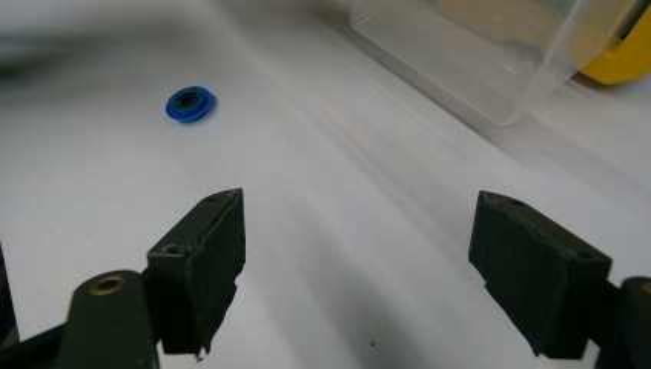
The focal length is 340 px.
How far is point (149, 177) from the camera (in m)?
0.194
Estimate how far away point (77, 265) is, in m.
0.170
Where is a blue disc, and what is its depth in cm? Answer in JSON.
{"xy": [191, 103], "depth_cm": 21.2}
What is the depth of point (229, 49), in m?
0.250
